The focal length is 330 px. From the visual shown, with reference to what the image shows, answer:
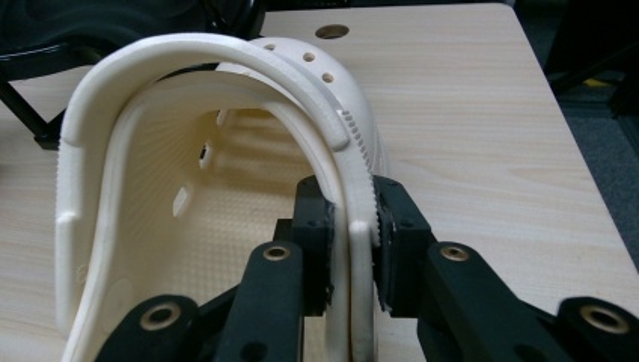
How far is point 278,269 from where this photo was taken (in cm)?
6.5

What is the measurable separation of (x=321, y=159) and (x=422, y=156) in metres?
0.22

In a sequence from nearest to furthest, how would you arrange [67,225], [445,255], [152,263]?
[445,255]
[67,225]
[152,263]

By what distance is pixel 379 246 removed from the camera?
8.6 cm

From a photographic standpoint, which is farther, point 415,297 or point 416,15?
point 416,15

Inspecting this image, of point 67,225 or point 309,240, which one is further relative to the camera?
point 67,225

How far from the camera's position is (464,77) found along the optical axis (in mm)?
362

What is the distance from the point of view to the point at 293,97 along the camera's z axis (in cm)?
9.1

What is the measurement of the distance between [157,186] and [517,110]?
32.1 centimetres

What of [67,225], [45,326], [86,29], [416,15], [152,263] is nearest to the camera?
[67,225]

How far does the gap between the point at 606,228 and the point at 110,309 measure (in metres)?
0.29

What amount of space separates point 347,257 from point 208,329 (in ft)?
0.13

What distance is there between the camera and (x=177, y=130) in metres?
0.15

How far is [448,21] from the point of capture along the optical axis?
17.98 inches

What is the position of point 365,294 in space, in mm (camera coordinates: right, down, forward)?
(12, 29, 83)

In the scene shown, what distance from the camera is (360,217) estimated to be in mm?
87

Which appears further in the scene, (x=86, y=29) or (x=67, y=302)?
(x=86, y=29)

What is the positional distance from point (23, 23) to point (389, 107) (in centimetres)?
33.7

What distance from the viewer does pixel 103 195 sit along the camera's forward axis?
111 millimetres

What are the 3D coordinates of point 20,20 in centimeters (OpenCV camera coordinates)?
(-25.7, -13.8, 28.2)

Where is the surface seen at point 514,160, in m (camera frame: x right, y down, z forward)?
(0.164, -0.017, 0.273)

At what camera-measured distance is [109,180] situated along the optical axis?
0.363 feet
